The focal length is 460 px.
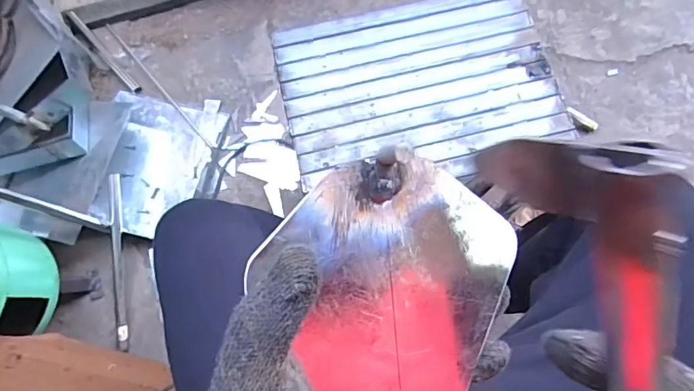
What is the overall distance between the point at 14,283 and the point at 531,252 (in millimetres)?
754

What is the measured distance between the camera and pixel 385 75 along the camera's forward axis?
591 mm

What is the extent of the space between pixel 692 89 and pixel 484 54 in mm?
695

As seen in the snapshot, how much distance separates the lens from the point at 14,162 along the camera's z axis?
96.9cm

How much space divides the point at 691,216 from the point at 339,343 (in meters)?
0.398

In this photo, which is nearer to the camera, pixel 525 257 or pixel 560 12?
pixel 525 257

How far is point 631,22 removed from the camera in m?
0.998

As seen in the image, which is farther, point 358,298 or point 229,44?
point 229,44

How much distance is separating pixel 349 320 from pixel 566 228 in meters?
0.381

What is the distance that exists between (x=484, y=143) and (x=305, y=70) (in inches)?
9.77

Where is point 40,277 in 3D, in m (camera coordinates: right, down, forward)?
(-0.496, 0.134, 0.806)

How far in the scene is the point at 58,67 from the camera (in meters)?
0.927

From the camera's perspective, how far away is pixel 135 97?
1.058 metres

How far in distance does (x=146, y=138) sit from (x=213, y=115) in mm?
156

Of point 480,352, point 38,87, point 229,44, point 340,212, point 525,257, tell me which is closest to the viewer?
point 340,212

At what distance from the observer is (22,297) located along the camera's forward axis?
75.6 centimetres

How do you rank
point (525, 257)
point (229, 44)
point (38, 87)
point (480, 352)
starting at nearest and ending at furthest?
point (480, 352) < point (525, 257) < point (38, 87) < point (229, 44)

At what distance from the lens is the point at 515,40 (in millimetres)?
589

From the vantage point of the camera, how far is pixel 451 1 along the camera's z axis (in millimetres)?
617

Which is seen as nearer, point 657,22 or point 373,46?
point 373,46

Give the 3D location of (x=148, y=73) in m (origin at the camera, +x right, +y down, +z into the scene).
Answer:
(-0.442, -0.275, 1.080)

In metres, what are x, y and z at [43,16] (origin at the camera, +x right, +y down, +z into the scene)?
(-0.579, -0.345, 0.940)

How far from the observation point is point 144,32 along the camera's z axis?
1.107 metres
